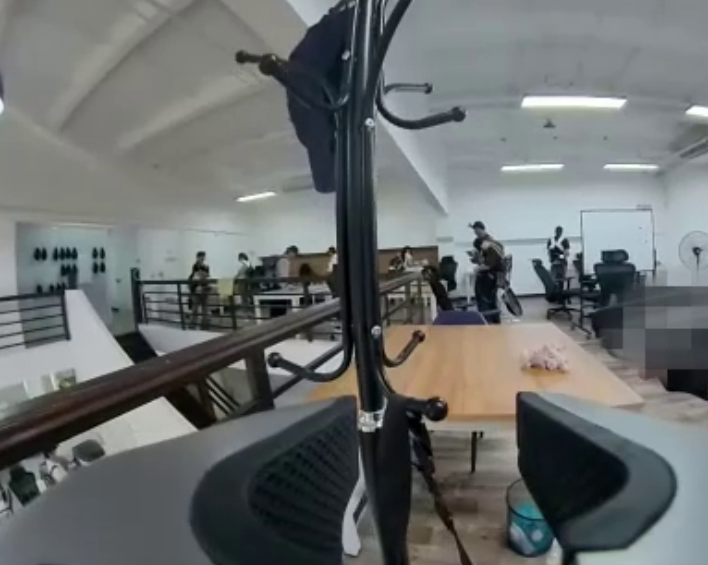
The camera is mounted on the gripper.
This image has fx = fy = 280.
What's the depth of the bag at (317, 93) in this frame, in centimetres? 34.0 centimetres
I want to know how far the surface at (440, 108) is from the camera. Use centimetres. 356.5 centimetres
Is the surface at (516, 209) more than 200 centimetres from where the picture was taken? Yes
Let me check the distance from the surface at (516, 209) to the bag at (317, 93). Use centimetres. 547.9 centimetres
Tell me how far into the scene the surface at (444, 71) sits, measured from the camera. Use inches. 108.7 inches
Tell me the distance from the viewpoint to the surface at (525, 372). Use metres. 0.828 metres
